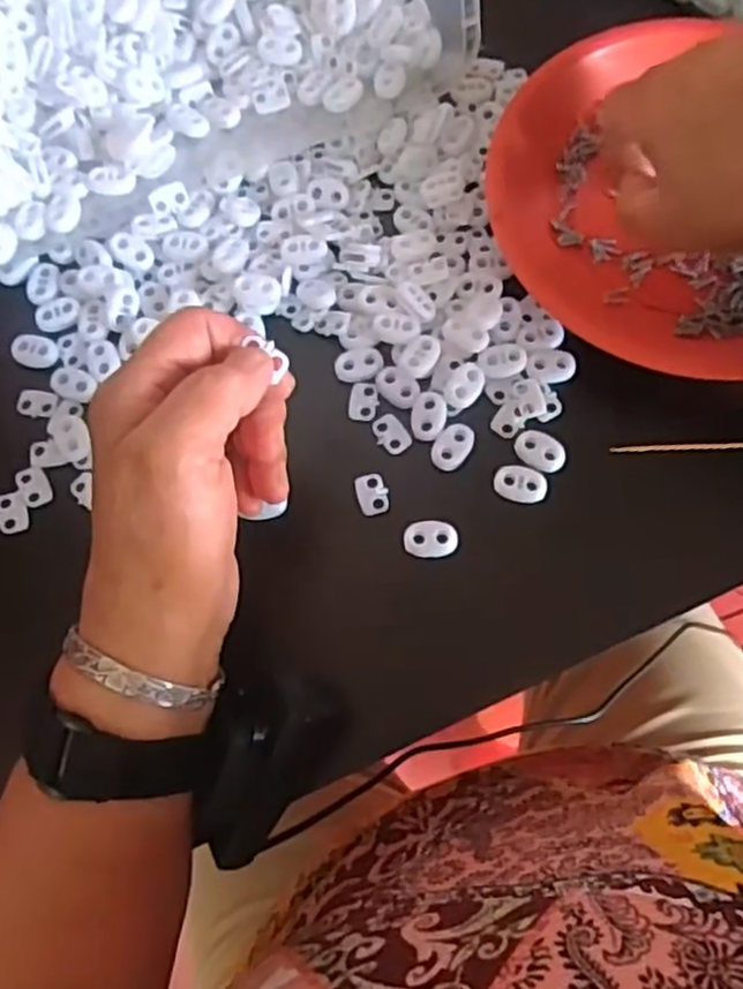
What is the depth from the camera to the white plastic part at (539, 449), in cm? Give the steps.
Edges: (516, 439), (564, 465)
Real size across the line of sight ≈ 2.5 cm
Apparent size = √((564 − 516)² + (465 − 439)²) = 55 px
Focal length ≈ 790 px
Distance from the camera = focal length × real size ÷ apparent size = 790 × 2.5 ÷ 55 = 35.9 cm
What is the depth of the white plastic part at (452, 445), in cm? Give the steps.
Edges: (468, 426), (436, 468)
Real size across the line of sight ≈ 2.4 cm
Apparent size = √((468 − 436)² + (468 − 426)²) = 53 px
Distance from the camera = focal length × real size ÷ apparent size = 790 × 2.4 ÷ 53 = 35.8 cm
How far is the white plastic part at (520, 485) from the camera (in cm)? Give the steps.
Edges: (493, 485), (547, 485)
Real size across the line of sight ≈ 2.4 cm
Apparent size = 547 − 493 = 54 px
Distance from the camera = focal length × real size ÷ apparent size = 790 × 2.4 ÷ 54 = 35.1 cm
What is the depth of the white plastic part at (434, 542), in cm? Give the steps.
Edges: (402, 539), (458, 539)
Real size across the line of sight ≈ 2.4 cm
Apparent size = 458 − 402 = 56 px
Distance from the camera = focal length × real size ÷ apparent size = 790 × 2.4 ÷ 56 = 33.9 cm
